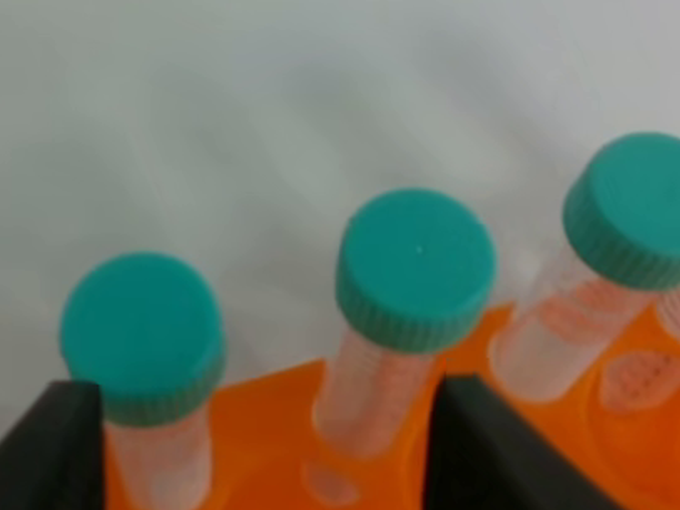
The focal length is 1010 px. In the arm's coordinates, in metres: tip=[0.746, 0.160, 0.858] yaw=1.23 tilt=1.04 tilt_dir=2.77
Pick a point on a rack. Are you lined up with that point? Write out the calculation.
Rack: at (276, 423)
Spot straight below the gripper: below the picture
Offset right in the picture ≈ 0.006 m
Offset up in the picture ≈ 0.024 m
Picture right, in the arm's axes = (cos(yaw), sin(yaw)) = (cos(1.23), sin(1.23)) = (0.334, 0.942)
Picture up, in the arm's axes = (-sin(yaw), cos(yaw)) = (-0.942, 0.334)
Move = offset right · picture right + offset up · picture up = 0.006 · (0.334, 0.942) + 0.024 · (-0.942, 0.334) = (-0.021, 0.014) m
New position = tip + move = (0.746, 0.160) + (-0.021, 0.014) = (0.725, 0.174) m
Distance to move = √((-0.021)² + 0.014²) = 0.025 m
Lined up (within 0.02 m)? 0.025 ≥ 0.02, so no
